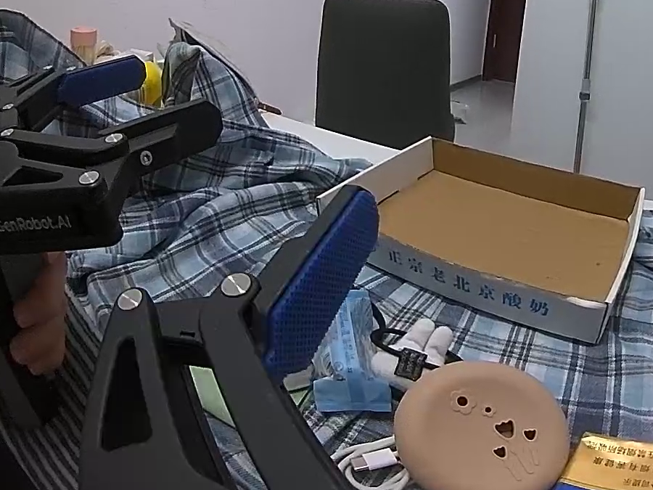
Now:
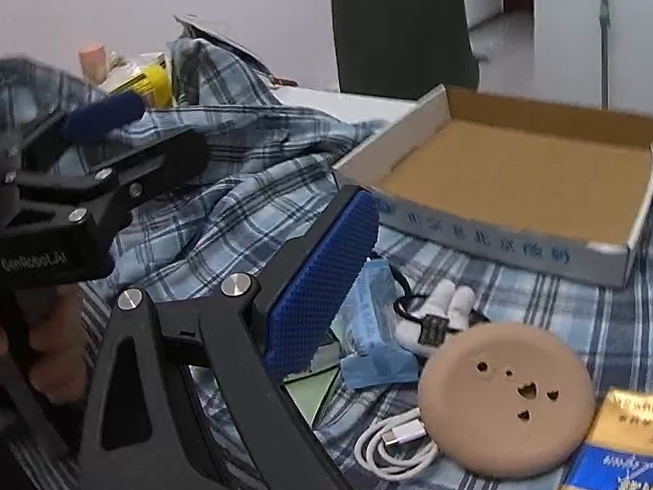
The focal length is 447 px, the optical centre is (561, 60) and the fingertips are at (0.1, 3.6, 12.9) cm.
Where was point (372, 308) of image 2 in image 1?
[352, 335]
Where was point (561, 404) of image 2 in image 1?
[537, 444]
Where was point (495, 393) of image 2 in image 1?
[473, 428]
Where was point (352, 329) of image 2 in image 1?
[330, 353]
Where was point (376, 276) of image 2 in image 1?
[356, 306]
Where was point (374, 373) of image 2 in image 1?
[347, 398]
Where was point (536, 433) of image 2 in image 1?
[511, 470]
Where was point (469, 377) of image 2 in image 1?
[448, 409]
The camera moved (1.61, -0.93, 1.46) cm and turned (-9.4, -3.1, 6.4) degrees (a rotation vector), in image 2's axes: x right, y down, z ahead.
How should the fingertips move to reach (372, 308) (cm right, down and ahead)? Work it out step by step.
In image 1: (352, 335)
Lens distortion: too large to triangulate
Estimated depth ~ 19.4 cm
Right of the camera ~ -10.0 cm
Down from the camera ~ 13.1 cm
From the fingertips = (right, down, depth) - fingertips = (-10.0, 13.1, 19.4) - (0.1, 3.6, 12.9) = (-10.1, 9.5, 6.5) cm
Between the fingers? no
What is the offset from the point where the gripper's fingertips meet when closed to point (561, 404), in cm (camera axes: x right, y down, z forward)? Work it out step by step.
In image 1: (537, 444)
Lens distortion: too large to triangulate
Estimated depth ~ 16.1 cm
Right of the camera ~ 0.0 cm
Down from the camera ~ 15.9 cm
From the fingertips = (right, down, depth) - fingertips = (0.0, 15.9, 16.1) - (0.1, 3.6, 12.9) = (-0.1, 12.3, 3.2) cm
Between the fingers? no
